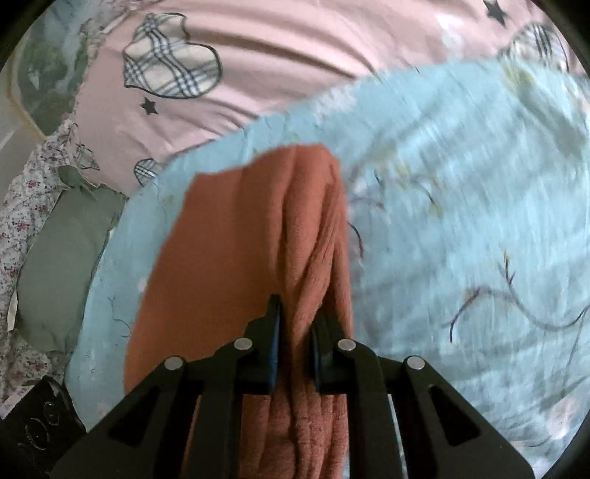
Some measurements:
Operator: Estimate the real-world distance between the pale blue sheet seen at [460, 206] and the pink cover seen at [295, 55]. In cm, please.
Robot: 26.3 centimetres
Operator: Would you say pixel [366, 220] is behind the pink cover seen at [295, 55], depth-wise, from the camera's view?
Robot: no
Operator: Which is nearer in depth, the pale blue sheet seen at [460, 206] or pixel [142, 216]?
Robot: the pale blue sheet seen at [460, 206]
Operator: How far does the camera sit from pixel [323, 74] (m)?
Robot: 0.236 metres
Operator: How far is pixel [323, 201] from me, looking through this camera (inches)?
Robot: 5.0 inches
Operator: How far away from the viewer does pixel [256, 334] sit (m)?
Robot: 0.085 metres
